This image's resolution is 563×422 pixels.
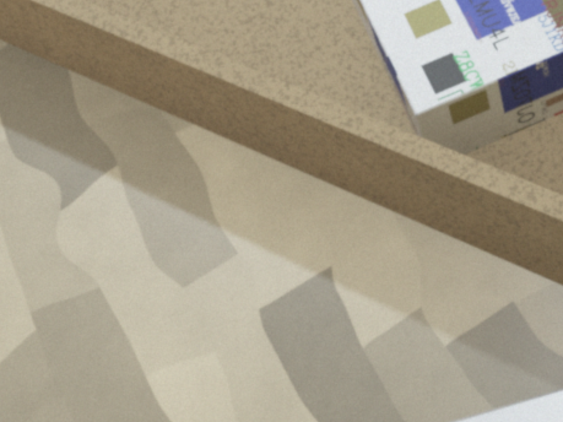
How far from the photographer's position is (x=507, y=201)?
685 millimetres

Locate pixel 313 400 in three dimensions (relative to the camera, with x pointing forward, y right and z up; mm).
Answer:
(740, 16, -97)

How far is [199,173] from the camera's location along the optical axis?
824 mm

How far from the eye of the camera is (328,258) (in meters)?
0.777

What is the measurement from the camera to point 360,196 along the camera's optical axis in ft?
2.587

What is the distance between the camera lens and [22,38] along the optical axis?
881mm

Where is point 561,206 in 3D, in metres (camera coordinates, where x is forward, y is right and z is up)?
(0.672, 0.131, 0.002)

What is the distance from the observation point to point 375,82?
81.9 centimetres

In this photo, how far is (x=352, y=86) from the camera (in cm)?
82.2

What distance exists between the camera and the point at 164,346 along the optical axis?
0.776m

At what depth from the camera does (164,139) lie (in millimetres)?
842
